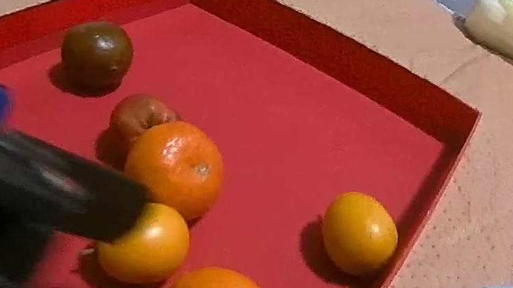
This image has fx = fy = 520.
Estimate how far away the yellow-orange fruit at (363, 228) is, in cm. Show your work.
Actual size ≈ 3.2 cm
Edge pixels: (331, 261), (385, 207)
Apparent size = sqrt((385 - 331)^2 + (261 - 207)^2) = 76 px
Depth = focal length * actual size / apparent size = 520 * 3.2 / 76 = 21.9 cm
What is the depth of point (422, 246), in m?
0.241
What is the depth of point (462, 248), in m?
0.246
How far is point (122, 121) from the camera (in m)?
0.224
